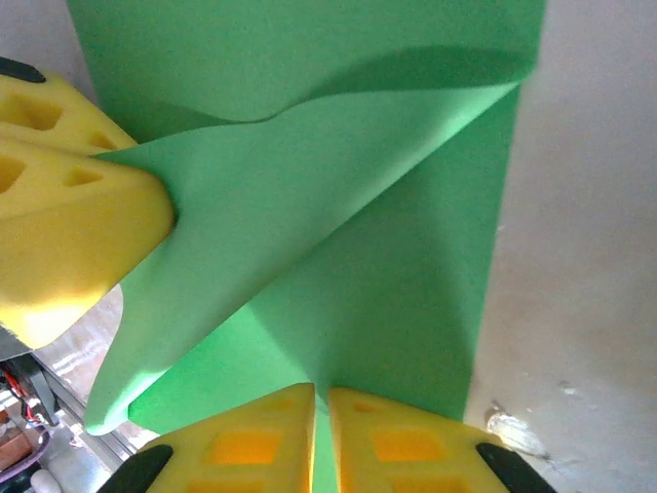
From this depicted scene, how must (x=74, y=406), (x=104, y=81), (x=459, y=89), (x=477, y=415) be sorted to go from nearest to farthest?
1. (x=459, y=89)
2. (x=477, y=415)
3. (x=104, y=81)
4. (x=74, y=406)

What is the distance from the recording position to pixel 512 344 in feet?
0.193

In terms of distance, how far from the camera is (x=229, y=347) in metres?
0.104

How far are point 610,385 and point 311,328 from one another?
51 millimetres

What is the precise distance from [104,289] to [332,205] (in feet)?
0.180

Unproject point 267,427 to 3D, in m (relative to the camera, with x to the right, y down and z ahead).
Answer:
(-0.011, 0.031, 0.070)

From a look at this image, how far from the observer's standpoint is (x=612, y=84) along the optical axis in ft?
0.132

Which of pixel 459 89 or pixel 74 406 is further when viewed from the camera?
pixel 74 406

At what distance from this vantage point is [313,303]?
0.081 m

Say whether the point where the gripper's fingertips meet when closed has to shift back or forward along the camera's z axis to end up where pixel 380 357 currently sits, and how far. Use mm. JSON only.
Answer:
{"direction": "back", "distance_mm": 17}

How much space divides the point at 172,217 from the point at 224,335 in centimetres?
3.3

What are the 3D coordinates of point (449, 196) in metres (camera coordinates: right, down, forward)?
(0.016, -0.007, 0.054)

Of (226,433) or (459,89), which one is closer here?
(459,89)

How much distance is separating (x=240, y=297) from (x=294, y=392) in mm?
23

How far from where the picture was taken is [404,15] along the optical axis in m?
0.049

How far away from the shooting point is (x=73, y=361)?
23.5 centimetres

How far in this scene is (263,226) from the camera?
6.9cm

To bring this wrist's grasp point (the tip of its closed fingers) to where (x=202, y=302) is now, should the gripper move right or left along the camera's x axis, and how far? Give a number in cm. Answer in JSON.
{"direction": "left", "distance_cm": 2.6}

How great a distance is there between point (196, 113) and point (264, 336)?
51mm

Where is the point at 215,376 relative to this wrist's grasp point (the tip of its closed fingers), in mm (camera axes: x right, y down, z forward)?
(-32, 0, 20)

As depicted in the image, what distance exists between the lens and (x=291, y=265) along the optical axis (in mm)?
75

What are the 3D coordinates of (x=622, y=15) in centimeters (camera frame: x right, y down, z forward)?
(2.8, -2.2, 3.8)

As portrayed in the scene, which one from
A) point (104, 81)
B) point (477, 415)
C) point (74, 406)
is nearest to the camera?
point (477, 415)

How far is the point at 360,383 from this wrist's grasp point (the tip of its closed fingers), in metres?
0.015

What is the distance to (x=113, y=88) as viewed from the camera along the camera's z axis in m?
0.094

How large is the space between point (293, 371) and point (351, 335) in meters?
0.024
